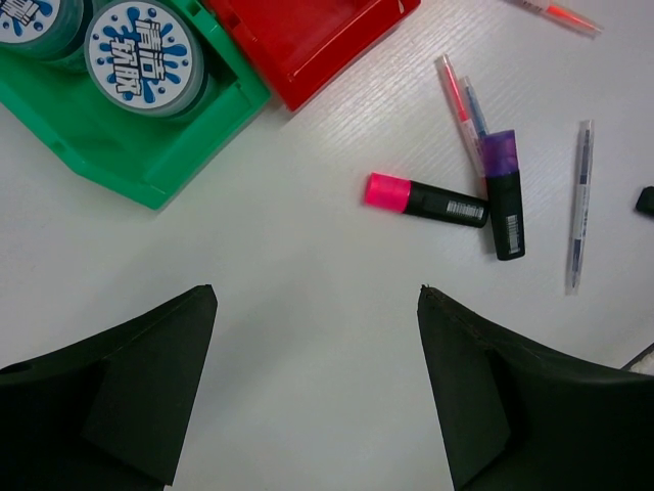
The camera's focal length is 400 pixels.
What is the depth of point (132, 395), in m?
0.090
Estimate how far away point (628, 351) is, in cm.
38.5
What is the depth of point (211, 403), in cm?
35.4
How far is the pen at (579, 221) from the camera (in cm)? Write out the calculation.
Actual span ≈ 15.2 cm
Edges: (573, 293), (588, 121)
Span in the image = √((588 - 573)² + (293 - 121)²) = 173 px
Depth = focal length · actual span / span in the image = 400 · 15.2 / 173 = 35.1 cm
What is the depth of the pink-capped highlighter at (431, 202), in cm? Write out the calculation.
Actual span ≈ 10.6 cm
Edges: (366, 188), (487, 214)
Span in the image = √((487 - 366)² + (214 - 188)²) = 124 px
Depth = focal length · actual span / span in the image = 400 · 10.6 / 124 = 34.2 cm
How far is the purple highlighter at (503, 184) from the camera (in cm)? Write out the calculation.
Actual span ≈ 10.4 cm
Edges: (497, 133), (512, 259)
Span in the image = √((512 - 497)² + (259 - 133)²) = 127 px
Depth = focal length · actual span / span in the image = 400 · 10.4 / 127 = 32.8 cm
